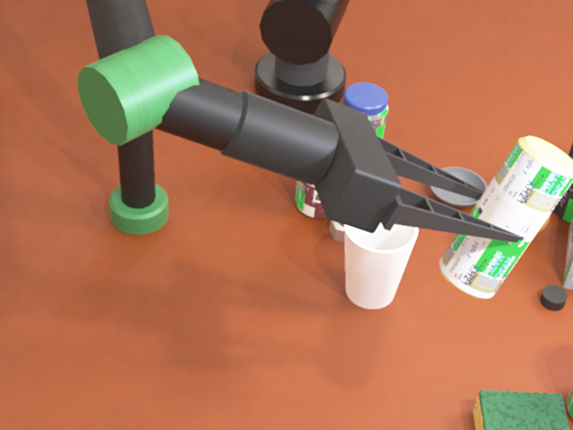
[INFO] the cup at 376,267 depth from viewpoint: 1.15 meters
[INFO] range offset the spot at pixel 186,39 behind the spot at pixel 331,429: 0.54 meters
[INFO] the can at 509,210 vs the cap at 553,297 nearer: The can
[INFO] the spot at pixel 127,173 or the spot at pixel 500,161 nearer camera: The spot at pixel 127,173
[INFO] nearer of the spot at pixel 297,48 and the spot at pixel 168,278: The spot at pixel 168,278
[INFO] 3D dist the can at 509,210 to the cup at 376,267: 0.39 meters
[INFO] the spot at pixel 121,214 depth estimate: 1.27 meters
